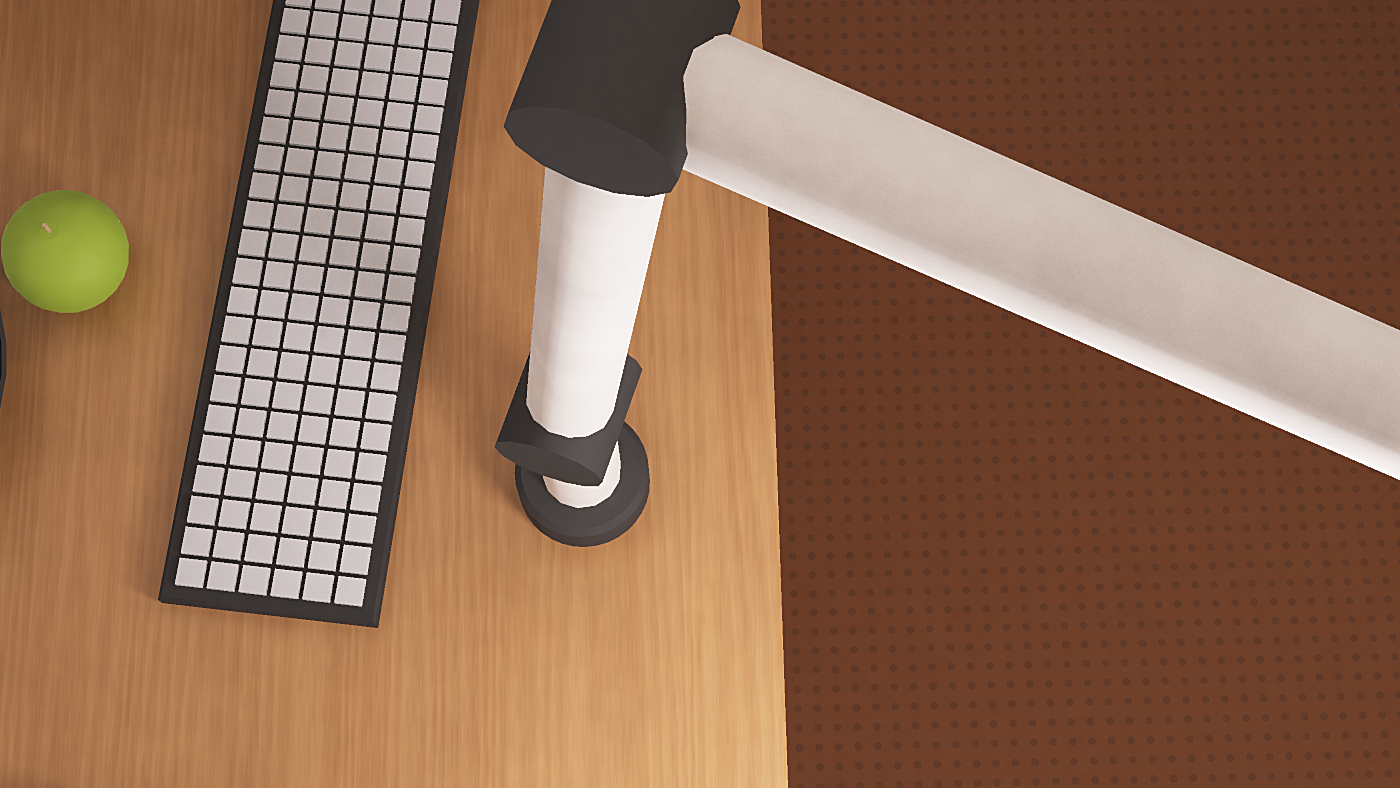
[INFO] nearer item, the spot at (789,64) vs the keyboard near (322,312): The spot at (789,64).
[INFO] closer to camera (the spot at (486,20) vs the spot at (780,439)): The spot at (486,20).
[INFO] line length the spot at (263,52) to the keyboard near (322,312): 0.18 meters.
[INFO] the spot at (263,52) z-depth: 1.37 meters.
[INFO] the spot at (468,18) depth from viewpoint: 1.38 meters.
[INFO] the spot at (463,4) depth: 1.38 meters.
[INFO] sensor-to-spot at (232,29) distance: 1.39 meters.
[INFO] dist the spot at (468,18) to the spot at (780,439): 0.80 meters.
